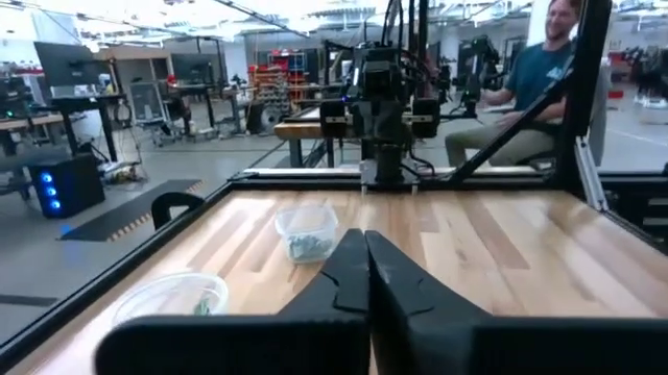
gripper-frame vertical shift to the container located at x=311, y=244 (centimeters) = down 17.4
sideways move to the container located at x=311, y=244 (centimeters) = left 4.6
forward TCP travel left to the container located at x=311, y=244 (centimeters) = 31.7
